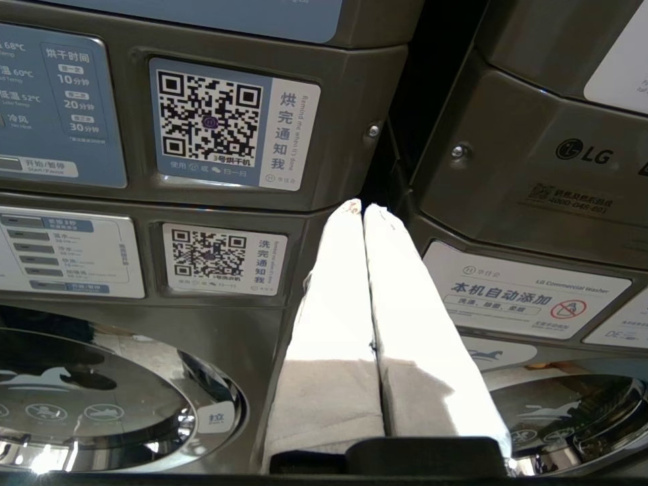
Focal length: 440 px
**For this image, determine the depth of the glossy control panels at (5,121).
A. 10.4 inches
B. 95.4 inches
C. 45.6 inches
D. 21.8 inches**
A.

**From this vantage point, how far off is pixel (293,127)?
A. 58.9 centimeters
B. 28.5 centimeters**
B.

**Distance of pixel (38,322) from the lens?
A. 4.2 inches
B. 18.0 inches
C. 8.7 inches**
B.

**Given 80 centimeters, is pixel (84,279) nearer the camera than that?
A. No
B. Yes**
B.

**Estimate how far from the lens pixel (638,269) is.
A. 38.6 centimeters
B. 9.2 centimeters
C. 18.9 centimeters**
A.

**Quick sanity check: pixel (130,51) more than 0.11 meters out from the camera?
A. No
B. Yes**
B.

